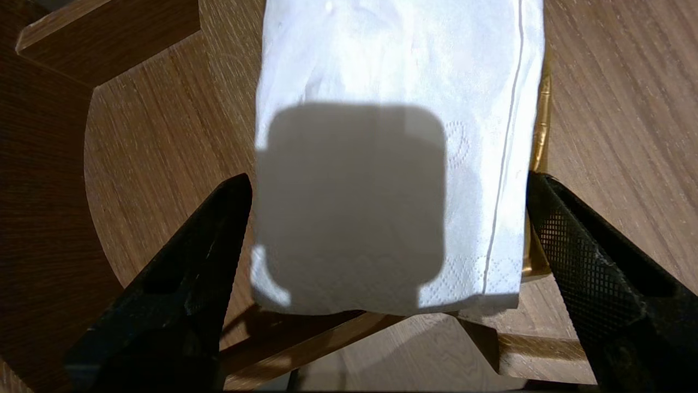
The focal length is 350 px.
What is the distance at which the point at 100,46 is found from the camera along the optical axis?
0.867ft

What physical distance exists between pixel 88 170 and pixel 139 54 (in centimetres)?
10.8

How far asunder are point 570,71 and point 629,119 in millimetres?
34

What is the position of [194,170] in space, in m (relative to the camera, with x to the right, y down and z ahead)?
(-0.127, -0.025, 0.287)

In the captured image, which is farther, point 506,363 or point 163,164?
point 163,164

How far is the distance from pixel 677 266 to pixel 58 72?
0.409 metres

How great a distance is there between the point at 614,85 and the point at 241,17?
18.2 centimetres

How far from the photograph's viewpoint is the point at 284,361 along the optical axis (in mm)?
194

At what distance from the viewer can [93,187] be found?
30.0 centimetres

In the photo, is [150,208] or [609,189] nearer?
[609,189]

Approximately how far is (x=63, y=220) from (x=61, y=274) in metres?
0.046

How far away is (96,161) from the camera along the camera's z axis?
301mm

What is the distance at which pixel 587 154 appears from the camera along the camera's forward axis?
16.0cm

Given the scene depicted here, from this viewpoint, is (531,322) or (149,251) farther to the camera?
(149,251)

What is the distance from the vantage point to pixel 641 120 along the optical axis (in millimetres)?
159

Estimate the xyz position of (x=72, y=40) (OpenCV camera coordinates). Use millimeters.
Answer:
(-198, -115, 249)

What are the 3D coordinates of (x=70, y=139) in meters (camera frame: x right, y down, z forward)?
(-0.230, -0.051, 0.288)

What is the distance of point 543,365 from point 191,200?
0.261 meters

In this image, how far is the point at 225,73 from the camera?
17.7cm

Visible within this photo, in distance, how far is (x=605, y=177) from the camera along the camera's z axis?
0.159 m

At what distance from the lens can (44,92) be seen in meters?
0.264
